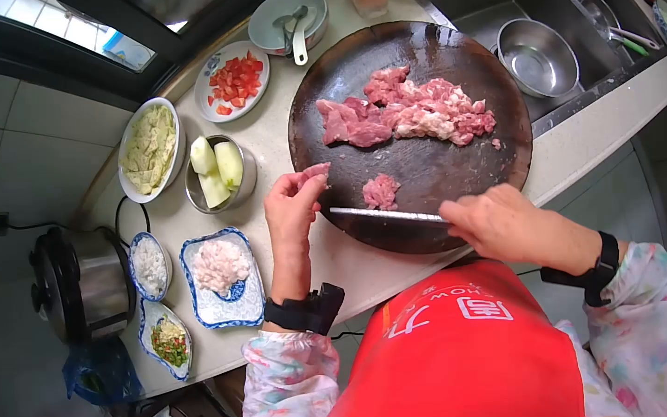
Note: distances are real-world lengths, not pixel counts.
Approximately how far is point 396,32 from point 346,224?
0.338 m

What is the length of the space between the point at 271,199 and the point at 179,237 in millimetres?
350

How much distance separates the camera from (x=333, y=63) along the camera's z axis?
43.5 cm

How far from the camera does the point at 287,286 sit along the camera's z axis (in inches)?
12.19

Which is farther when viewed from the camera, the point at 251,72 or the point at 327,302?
the point at 251,72

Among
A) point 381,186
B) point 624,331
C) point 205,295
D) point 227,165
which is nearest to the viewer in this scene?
point 624,331

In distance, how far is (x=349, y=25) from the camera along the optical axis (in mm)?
486

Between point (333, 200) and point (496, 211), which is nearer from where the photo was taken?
point (496, 211)

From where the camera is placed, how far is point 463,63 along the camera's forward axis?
1.253 feet

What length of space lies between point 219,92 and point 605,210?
186.7 cm

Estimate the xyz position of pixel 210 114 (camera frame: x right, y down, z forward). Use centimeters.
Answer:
(-24.8, -18.8, 50.9)

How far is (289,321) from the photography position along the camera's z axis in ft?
0.988

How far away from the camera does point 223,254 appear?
0.493 metres

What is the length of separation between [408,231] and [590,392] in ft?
1.030

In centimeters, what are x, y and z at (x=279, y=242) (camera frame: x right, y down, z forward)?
(-6.1, 3.8, 31.6)

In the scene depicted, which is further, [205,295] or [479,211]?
[205,295]

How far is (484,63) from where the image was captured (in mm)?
375

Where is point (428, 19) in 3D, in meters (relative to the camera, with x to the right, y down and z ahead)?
(0.170, -0.372, 0.441)

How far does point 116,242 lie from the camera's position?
0.590m

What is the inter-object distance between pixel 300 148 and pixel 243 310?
31.5 cm

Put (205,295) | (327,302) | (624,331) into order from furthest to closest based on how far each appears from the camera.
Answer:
(205,295), (327,302), (624,331)

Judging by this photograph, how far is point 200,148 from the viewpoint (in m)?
0.455

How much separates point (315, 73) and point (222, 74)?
21.2cm
